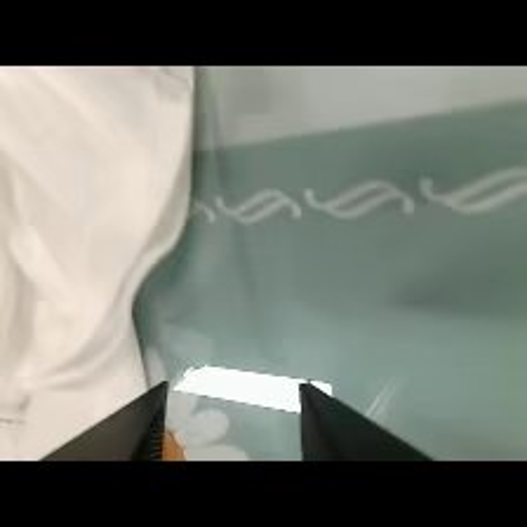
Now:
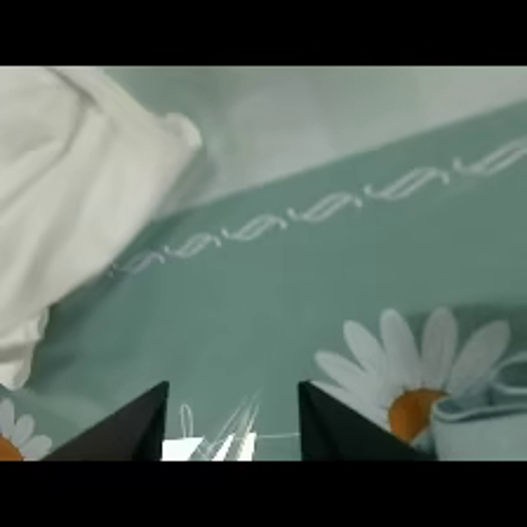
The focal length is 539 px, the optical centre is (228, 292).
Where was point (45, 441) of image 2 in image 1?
[212, 451]
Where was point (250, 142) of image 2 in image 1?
out of view
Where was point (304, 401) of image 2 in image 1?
on the gripper
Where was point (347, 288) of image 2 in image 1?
out of view
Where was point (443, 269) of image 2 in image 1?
out of view
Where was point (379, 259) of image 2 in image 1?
out of view
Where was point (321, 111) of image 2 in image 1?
out of view
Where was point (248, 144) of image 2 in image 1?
out of view
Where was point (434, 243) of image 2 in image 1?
out of view
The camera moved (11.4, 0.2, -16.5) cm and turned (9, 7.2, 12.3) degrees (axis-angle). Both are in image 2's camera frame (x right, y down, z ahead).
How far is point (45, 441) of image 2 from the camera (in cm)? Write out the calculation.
Same point in image 1: (212, 451)
Lens distortion: small
Corrected for the turn = (212, 451) rotated by (-9, -7.2, -12.3) degrees = (187, 557)
Parallax in x = 187 − 45 = 142 px
Pixels from centre = 187 − 228 = -41 px
Depth = (focal length × move right − pixels from centre × move ahead) ÷ parallax = (539 × 11.4 − (-41) × (-16.5)) ÷ 142 = (6144.6 − 676.5) ÷ 142 = 5468.1 ÷ 142 = 38.5 cm
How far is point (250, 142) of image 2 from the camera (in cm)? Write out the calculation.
Same point in image 1: out of view, so can't triangulate
Estimated depth ≈ 24.7 cm
